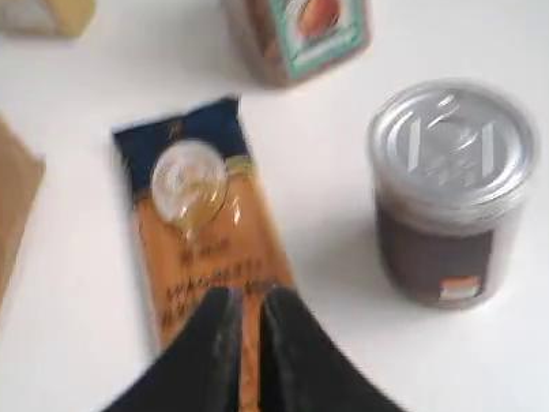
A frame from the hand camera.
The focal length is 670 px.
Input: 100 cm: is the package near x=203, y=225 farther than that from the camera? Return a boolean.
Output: False
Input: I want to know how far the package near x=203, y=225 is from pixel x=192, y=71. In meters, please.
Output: Taking depth into account, the package near x=203, y=225 and pixel x=192, y=71 are 0.173 m apart.
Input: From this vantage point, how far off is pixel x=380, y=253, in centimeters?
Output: Pixel x=380, y=253 sits 42.5 cm from the camera.
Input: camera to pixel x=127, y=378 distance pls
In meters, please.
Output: The camera is separated from pixel x=127, y=378 by 0.408 m.
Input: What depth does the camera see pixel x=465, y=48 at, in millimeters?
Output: Pixel x=465, y=48 appears at a camera distance of 509 mm.
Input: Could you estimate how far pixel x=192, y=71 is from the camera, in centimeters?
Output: From the lens, pixel x=192, y=71 is about 54.0 cm away.
